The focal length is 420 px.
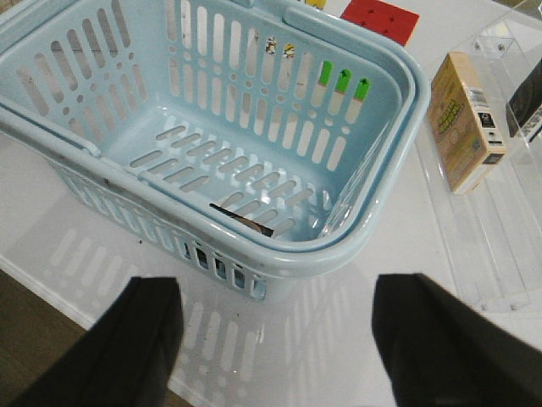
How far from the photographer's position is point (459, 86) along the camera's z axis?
49.1 cm

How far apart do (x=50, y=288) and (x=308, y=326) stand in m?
0.25

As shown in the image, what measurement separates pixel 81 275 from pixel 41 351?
847 mm

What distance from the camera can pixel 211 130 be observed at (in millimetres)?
510

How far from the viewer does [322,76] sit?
402 mm

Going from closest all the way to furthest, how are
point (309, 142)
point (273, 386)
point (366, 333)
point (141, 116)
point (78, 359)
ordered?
1. point (78, 359)
2. point (273, 386)
3. point (366, 333)
4. point (309, 142)
5. point (141, 116)

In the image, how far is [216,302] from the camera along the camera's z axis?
0.41 m

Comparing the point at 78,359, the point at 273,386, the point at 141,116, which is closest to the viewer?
the point at 78,359

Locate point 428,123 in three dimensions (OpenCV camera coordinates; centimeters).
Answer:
(21.4, -9.4, 56.0)

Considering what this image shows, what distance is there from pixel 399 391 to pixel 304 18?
0.33m

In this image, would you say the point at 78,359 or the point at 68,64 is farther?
the point at 68,64

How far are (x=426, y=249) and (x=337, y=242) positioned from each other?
25.8 centimetres

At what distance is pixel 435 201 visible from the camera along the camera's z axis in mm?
500

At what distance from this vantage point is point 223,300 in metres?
0.41

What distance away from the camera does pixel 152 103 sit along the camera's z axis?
0.51 meters

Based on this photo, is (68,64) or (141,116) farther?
(141,116)

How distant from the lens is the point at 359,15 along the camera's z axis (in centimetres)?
52.7

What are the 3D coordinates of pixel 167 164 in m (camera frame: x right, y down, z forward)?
(-0.116, -0.034, 0.479)

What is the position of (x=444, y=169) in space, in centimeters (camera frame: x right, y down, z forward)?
(21.8, -3.0, 51.9)

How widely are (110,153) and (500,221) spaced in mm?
458

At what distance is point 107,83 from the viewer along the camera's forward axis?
1.414 ft

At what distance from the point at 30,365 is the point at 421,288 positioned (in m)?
1.22
